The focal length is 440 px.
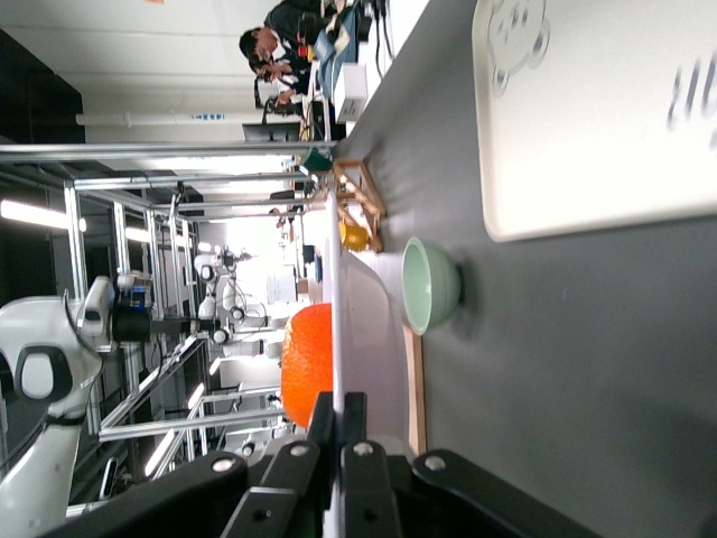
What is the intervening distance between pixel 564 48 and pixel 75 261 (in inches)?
86.39

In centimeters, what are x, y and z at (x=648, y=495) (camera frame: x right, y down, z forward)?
(20.1, 15.8, 30.2)

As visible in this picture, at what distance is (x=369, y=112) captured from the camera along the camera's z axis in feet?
3.625

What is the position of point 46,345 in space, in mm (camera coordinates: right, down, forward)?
(-534, 127, 726)

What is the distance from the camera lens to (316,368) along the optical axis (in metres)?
0.189

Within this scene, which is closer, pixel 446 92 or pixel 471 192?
pixel 471 192

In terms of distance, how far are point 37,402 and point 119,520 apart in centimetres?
81.2

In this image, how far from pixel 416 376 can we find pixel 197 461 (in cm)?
72.8

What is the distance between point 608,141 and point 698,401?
182 millimetres

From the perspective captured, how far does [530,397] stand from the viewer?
44.5cm

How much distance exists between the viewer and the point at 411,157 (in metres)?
0.780

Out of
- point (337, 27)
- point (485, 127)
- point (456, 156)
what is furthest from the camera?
point (337, 27)

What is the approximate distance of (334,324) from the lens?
165mm

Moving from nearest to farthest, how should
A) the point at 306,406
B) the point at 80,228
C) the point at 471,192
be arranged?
the point at 306,406
the point at 471,192
the point at 80,228

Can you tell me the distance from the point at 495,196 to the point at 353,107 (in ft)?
2.745

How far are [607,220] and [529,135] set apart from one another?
5.22 inches

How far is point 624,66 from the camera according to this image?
0.966ft

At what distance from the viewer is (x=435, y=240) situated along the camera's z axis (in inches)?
27.35

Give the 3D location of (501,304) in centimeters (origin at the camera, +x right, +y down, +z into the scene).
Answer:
(15.9, 3.9, 49.4)

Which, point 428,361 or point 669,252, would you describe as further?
point 428,361

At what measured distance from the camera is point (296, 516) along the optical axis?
92 mm

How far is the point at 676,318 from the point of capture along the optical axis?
270 mm

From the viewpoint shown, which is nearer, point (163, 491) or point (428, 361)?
point (163, 491)
